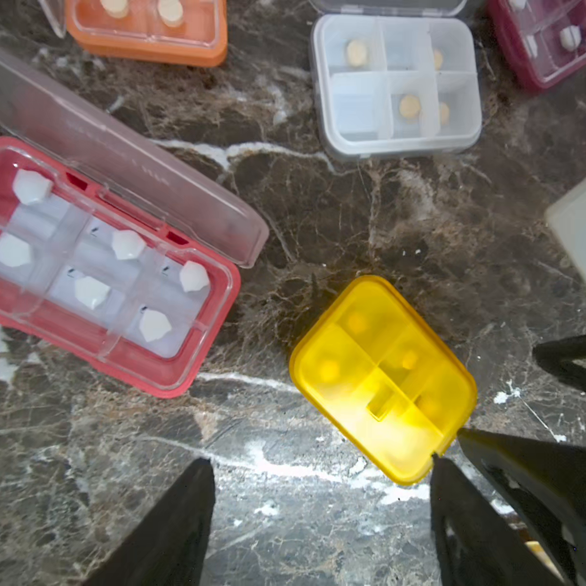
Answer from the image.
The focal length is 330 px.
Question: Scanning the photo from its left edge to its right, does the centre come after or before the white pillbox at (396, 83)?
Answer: Before

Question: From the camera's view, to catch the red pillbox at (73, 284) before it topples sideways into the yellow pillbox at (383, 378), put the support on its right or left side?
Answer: Right

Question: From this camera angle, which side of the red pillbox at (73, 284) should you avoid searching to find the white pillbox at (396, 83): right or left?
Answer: Left

